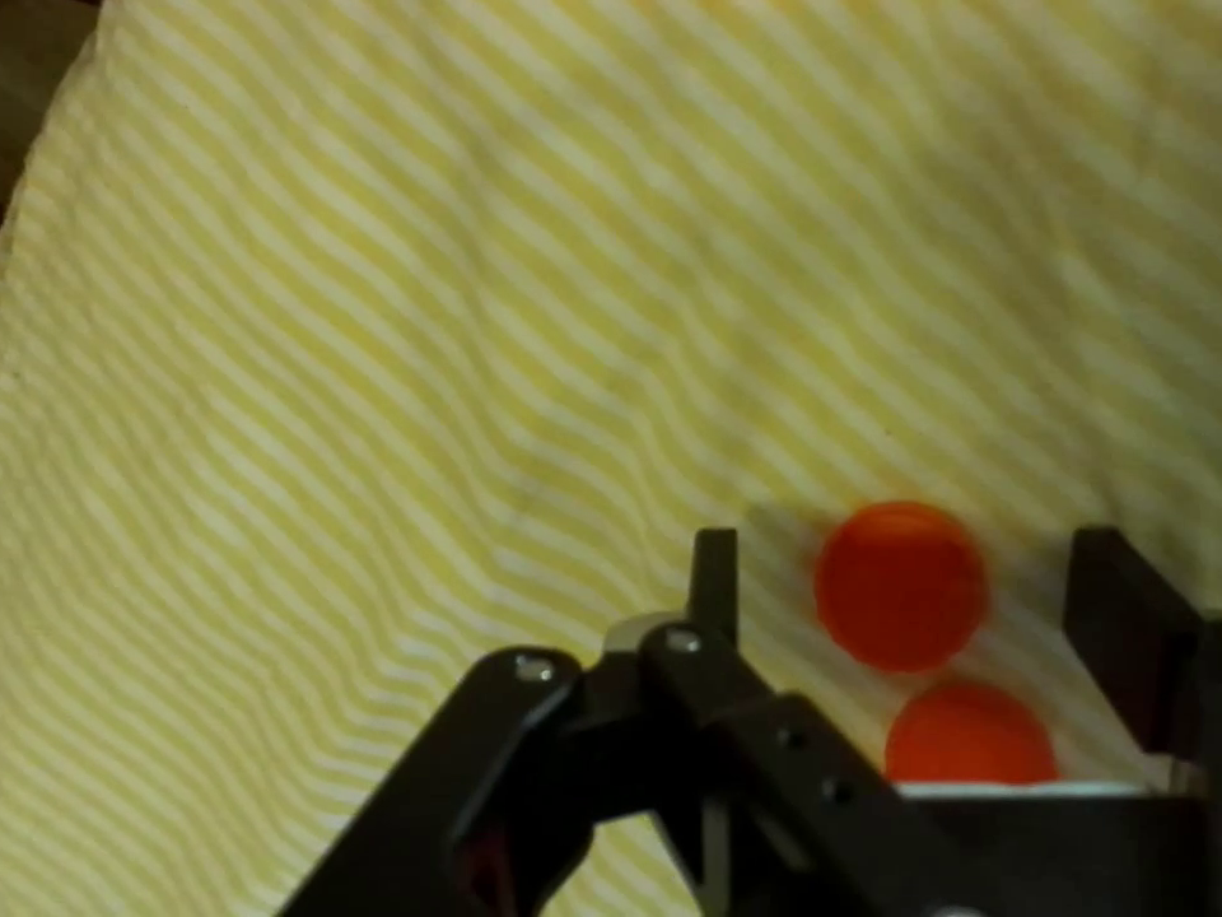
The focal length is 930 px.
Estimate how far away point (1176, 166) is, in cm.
13.8
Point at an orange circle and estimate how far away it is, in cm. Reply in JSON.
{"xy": [903, 590], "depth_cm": 17.1}
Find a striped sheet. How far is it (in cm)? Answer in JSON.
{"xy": [484, 291], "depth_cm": 18.7}
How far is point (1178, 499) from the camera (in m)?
0.15
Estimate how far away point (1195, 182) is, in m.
0.14
